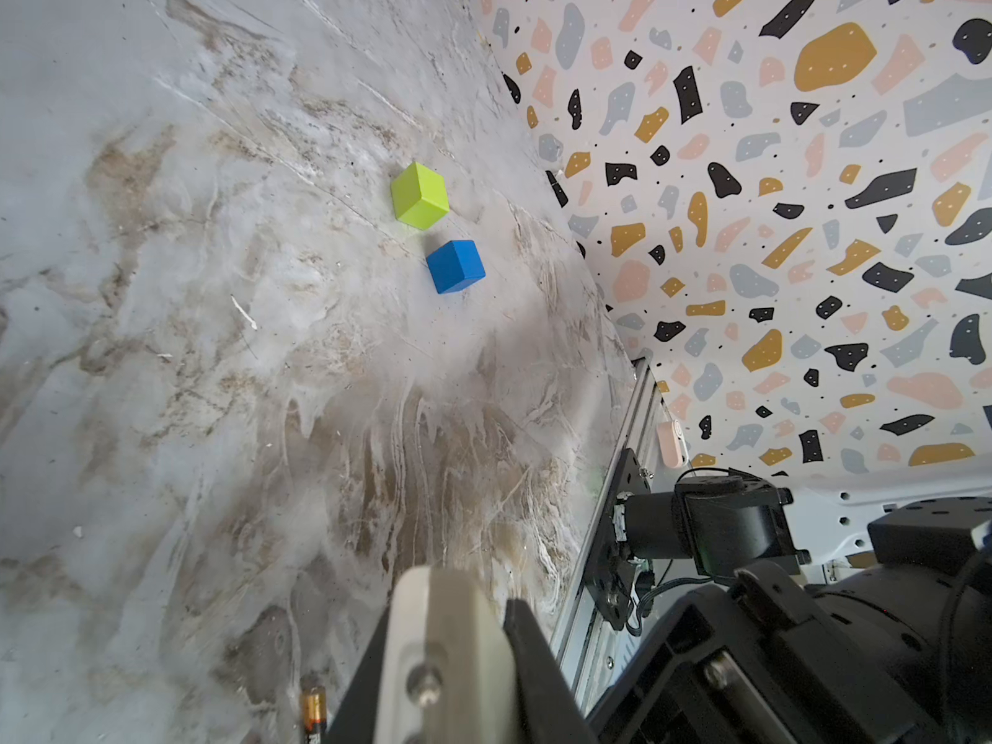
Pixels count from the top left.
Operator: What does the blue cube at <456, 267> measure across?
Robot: 40 millimeters.
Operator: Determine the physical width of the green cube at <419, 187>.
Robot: 40 millimeters.
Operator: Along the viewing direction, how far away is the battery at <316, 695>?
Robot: 193 millimeters.
